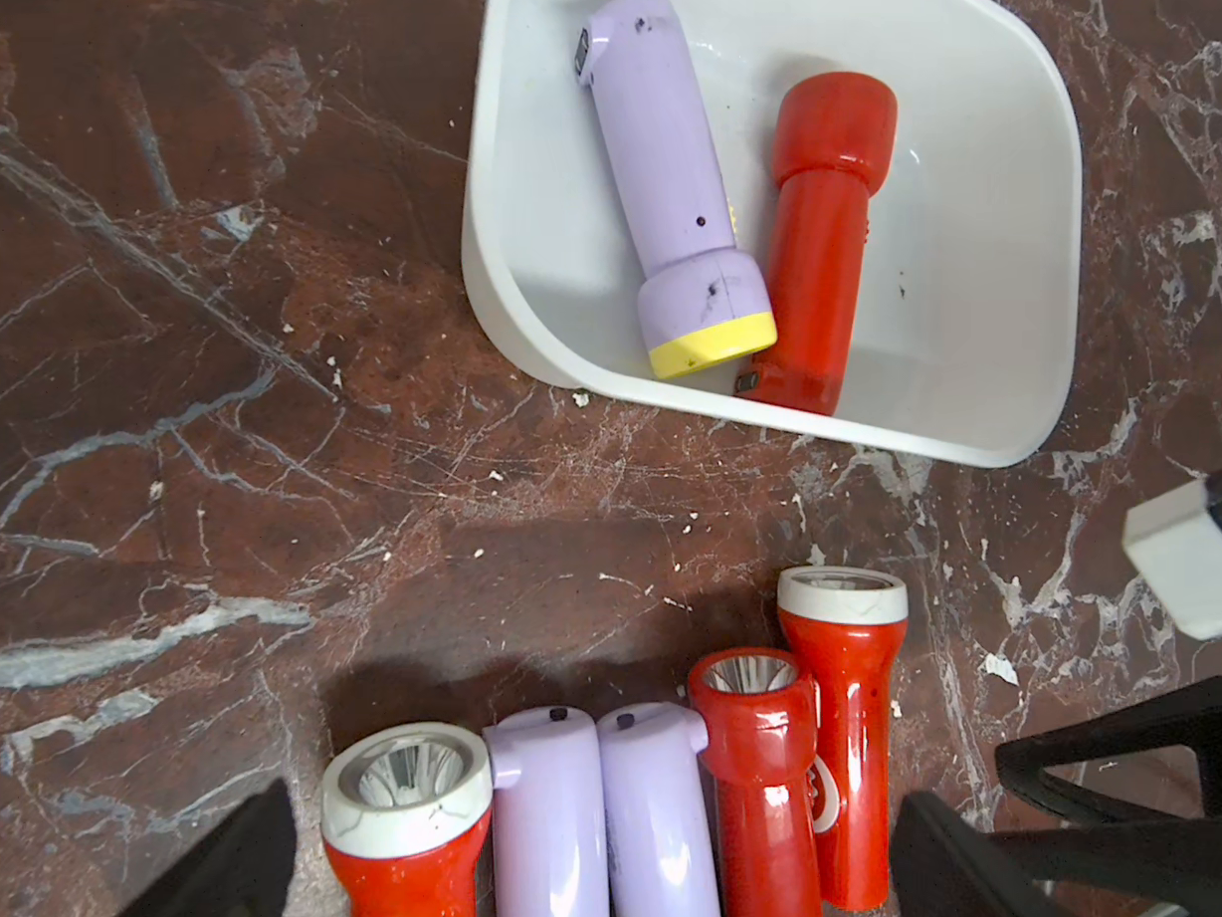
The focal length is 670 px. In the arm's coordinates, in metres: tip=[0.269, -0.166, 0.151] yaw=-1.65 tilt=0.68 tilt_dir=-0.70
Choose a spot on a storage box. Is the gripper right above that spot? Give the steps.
Storage box: at (983, 163)
Spot straight below the gripper: (409, 638)
Offset right in the image ≈ 0.238 m
Offset up in the image ≈ 0.180 m
Image right, in the arm's axes = (cos(yaw), sin(yaw)) = (cos(-1.65), sin(-1.65)) = (-0.079, -0.997)
Image up, in the arm's axes = (-sin(yaw), cos(yaw)) = (0.997, -0.079)
Move = offset right * image right + offset up * image up = 0.238 * (-0.079, -0.997) + 0.180 * (0.997, -0.079) = (0.161, -0.252) m
Goal = tip + move = (0.269, -0.166) + (0.161, -0.252) = (0.430, -0.418) m
Length of the move = sqrt(0.161^2 + (-0.252)^2) = 0.299 m
Lined up (within 0.02 m)? 0.299 >= 0.02, so no
